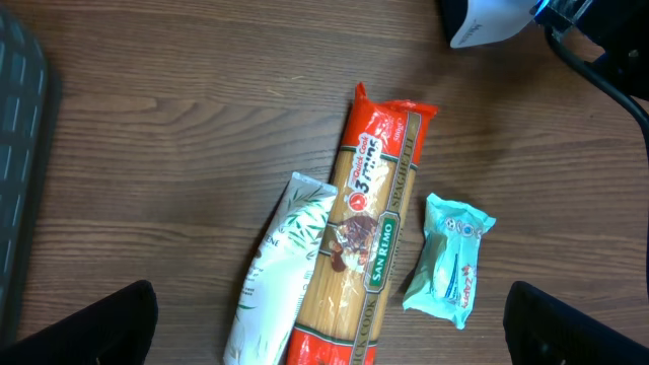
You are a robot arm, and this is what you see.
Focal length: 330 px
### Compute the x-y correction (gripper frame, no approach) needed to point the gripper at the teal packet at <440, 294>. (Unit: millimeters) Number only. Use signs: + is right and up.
[109, -158]

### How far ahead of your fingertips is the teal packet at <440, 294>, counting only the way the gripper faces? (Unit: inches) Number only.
6.3

